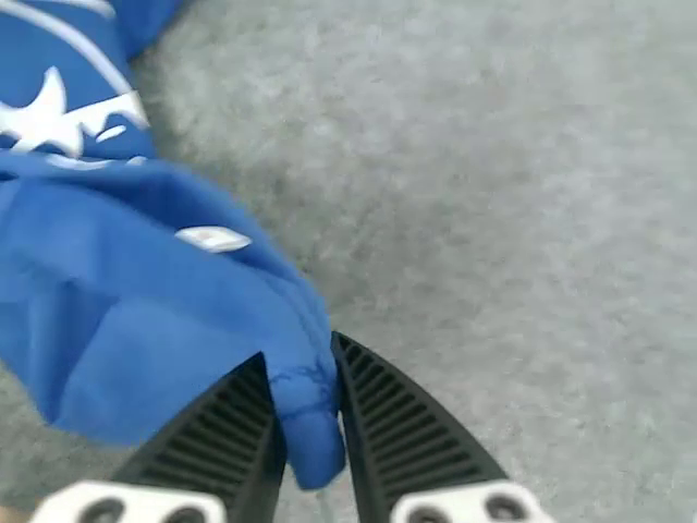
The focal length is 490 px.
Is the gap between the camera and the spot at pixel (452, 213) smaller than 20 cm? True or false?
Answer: false
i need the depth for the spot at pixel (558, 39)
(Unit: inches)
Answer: Maybe 12.6 in.
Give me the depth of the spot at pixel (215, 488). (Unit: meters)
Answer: Looks like 0.081 m.
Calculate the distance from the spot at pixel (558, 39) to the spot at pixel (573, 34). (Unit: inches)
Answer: I get 0.5 in.
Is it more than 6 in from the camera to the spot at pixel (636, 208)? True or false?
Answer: true
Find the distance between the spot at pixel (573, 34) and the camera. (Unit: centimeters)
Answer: Its depth is about 32.5 cm.
